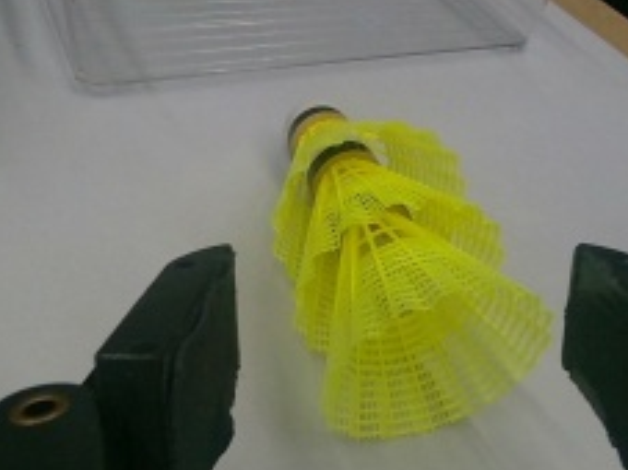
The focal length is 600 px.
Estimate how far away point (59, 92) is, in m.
0.247
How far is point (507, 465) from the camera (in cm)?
18.2
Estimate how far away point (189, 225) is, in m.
0.216
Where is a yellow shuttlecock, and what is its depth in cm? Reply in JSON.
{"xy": [427, 327], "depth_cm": 19.5}
